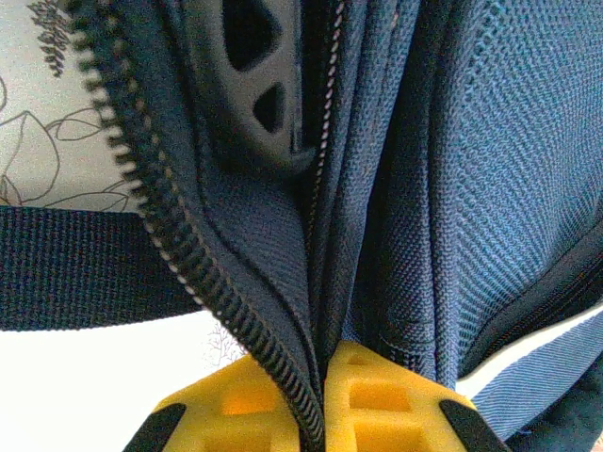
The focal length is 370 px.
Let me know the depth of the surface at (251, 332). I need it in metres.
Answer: 0.051 metres.
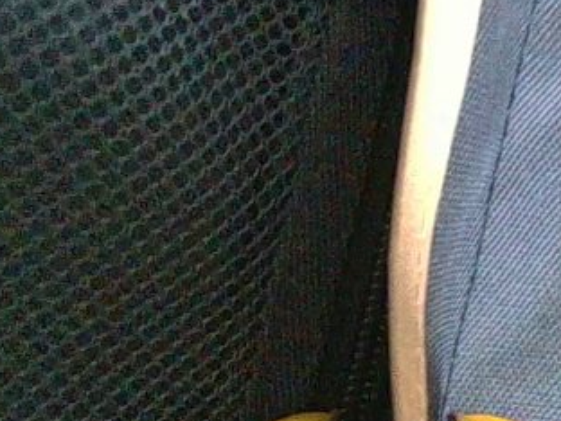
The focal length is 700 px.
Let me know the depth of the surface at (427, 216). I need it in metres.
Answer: 0.074 metres.
